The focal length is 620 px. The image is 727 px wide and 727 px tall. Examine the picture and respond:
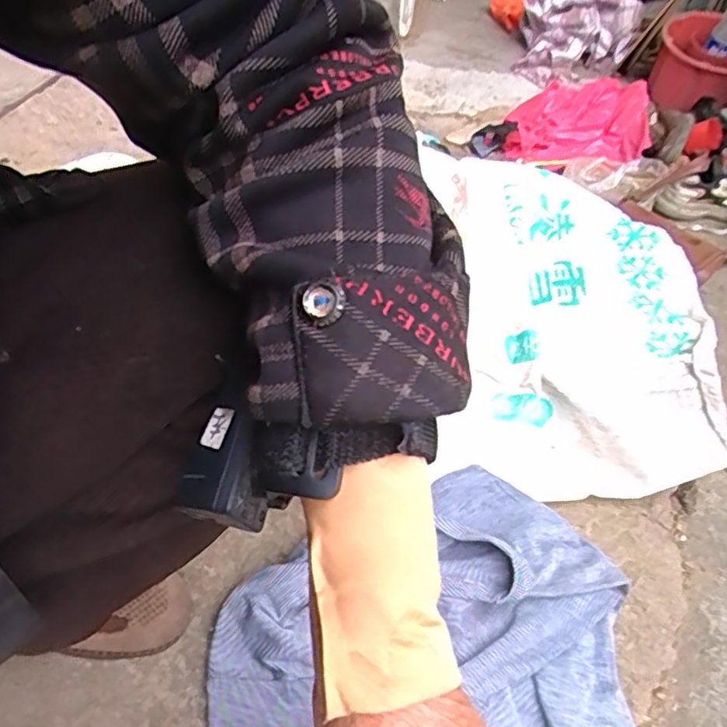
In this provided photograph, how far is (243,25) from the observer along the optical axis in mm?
191

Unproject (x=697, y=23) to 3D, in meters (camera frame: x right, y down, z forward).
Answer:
(0.732, -0.746, 1.396)

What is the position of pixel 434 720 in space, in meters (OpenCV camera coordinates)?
(0.019, 0.095, 0.163)

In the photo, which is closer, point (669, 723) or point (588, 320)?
point (669, 723)

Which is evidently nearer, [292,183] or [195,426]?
[292,183]

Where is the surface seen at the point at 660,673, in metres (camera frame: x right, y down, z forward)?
(0.266, 0.278, 0.554)

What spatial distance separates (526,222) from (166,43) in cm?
67.7

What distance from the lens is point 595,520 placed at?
2.159ft

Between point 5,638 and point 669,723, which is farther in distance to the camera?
point 669,723

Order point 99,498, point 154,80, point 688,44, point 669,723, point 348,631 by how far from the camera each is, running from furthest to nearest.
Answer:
point 688,44
point 669,723
point 99,498
point 154,80
point 348,631

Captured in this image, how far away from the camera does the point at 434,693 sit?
0.167 m

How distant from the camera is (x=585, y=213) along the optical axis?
2.726ft

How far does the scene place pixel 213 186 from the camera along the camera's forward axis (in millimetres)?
233

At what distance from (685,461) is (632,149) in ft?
2.874

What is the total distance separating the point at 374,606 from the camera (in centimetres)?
17.1

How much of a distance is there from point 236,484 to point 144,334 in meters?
0.081

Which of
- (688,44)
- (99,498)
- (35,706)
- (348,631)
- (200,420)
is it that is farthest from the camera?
(688,44)

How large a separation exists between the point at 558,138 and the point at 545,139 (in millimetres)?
29

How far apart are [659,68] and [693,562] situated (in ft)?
4.143

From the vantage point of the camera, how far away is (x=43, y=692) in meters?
0.421

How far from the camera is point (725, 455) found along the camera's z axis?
64.7cm

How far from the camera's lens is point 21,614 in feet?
0.999

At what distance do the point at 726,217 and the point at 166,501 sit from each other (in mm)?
1222
